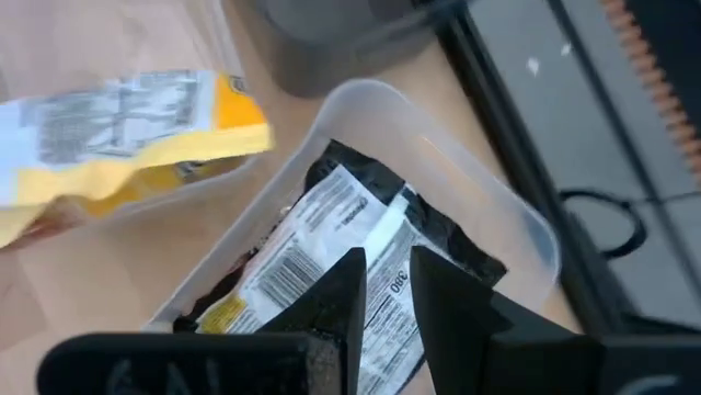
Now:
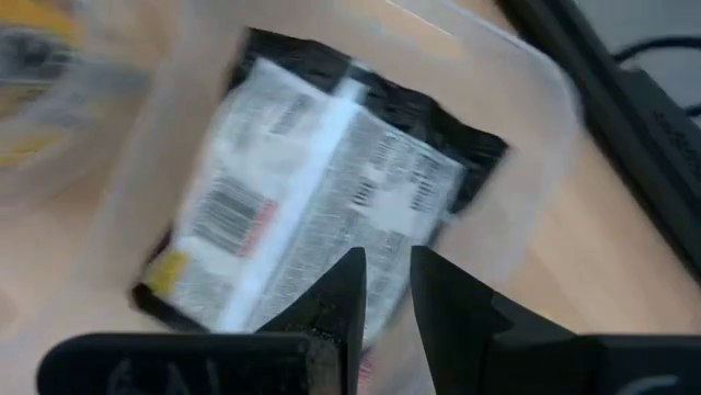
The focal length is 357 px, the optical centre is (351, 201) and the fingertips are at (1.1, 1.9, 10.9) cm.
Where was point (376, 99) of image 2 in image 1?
[416, 214]
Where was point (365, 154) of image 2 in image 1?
[404, 252]
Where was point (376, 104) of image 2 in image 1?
[415, 218]
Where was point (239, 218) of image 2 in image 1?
[298, 281]
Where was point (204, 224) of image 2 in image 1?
[269, 282]
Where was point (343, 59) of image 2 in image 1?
[397, 180]
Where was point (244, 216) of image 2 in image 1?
[303, 281]
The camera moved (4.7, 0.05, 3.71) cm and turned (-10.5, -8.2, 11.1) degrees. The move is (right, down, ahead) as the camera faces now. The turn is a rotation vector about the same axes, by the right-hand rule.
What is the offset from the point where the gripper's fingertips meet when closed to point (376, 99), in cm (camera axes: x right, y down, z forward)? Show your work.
In image 1: (416, 214)
Lens distortion: small
Without the rotation = (416, 214) rotated by (10.5, 8.2, -11.1) degrees = (467, 129)
Shift in x = 467 - 376 = 91 px
Pixels from centre = 467 - 351 = 116 px
Depth = (focal length · move right - pixels from centre · move ahead) / shift = (357 · 4.7 - 116 · 3.71) / 91 = (1677.9 - 430.36) / 91 = 1247.54 / 91 = 13.7 cm
Right of the camera = (x - centre x) · depth / focal length = (376 - 351) · 13.7 / 357 = 1.0 cm
Down from the camera = (y - centre y) · depth / focal length = (99 - 201) · 13.7 / 357 = -3.9 cm
From the fingertips = (right, down, depth) - fingertips = (1.0, -3.9, 13.7) - (1.1, 1.9, 10.9) = (-0.1, -5.8, 2.8) cm
Between the fingers? no
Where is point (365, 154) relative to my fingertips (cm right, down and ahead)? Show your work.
In image 1: (404, 252)
Lens distortion: small
Without the rotation = (404, 252) rotated by (10.5, 8.2, -11.1) degrees = (460, 171)
Shift in x = 460 - 365 = 95 px
Pixels from centre = 460 - 351 = 109 px
Depth = (focal length · move right - pixels from centre · move ahead) / shift = (357 · 4.7 - 109 · 3.71) / 95 = (1677.9 - 404.39) / 95 = 1273.51 / 95 = 13.4 cm
Right of the camera = (x - centre x) · depth / focal length = (365 - 351) · 13.4 / 357 = 0.5 cm
Down from the camera = (y - centre y) · depth / focal length = (154 - 201) · 13.4 / 357 = -1.8 cm
From the fingertips = (right, down, depth) - fingertips = (0.5, -1.8, 13.4) - (1.1, 1.9, 10.9) = (-0.6, -3.7, 2.5) cm
Between the fingers? no
